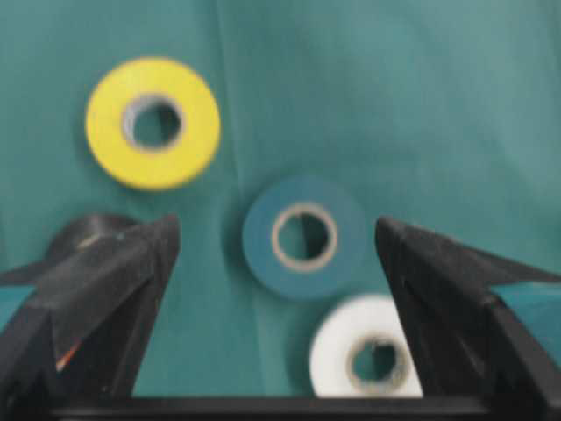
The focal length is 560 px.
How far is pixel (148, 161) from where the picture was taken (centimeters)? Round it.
32
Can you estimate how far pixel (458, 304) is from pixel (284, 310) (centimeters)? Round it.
23
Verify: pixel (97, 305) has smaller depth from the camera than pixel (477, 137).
Yes
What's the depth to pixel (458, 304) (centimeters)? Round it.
11
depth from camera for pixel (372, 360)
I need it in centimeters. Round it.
34
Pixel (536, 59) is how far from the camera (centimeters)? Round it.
36
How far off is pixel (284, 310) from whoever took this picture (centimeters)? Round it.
34
